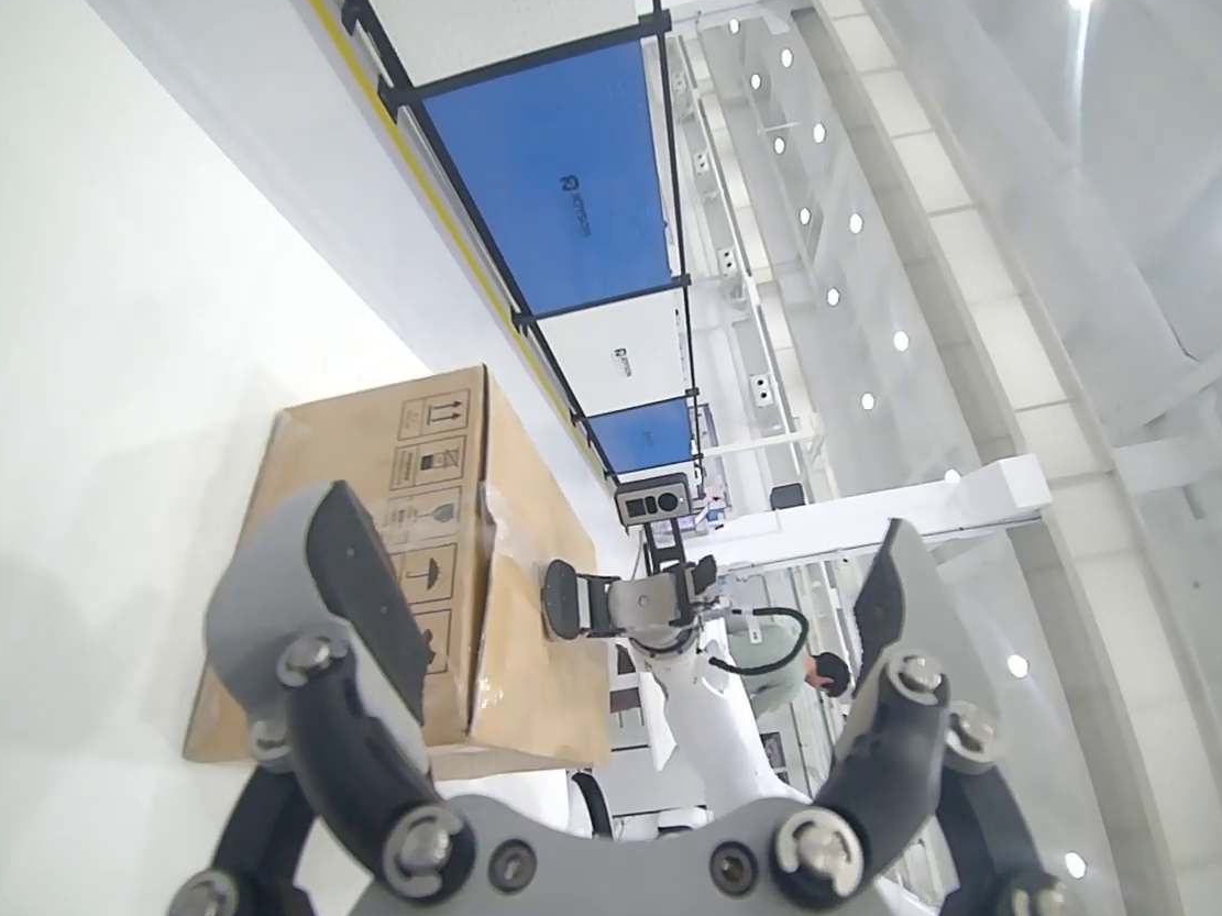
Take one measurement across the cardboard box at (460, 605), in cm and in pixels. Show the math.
Actual size ≈ 30.2 cm
Edges: (335, 398), (558, 766)
Apparent size = √((558 − 335)² + (766 − 398)²) = 430 px
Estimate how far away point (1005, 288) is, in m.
4.94
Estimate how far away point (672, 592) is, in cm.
41.0
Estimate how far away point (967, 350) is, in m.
5.38
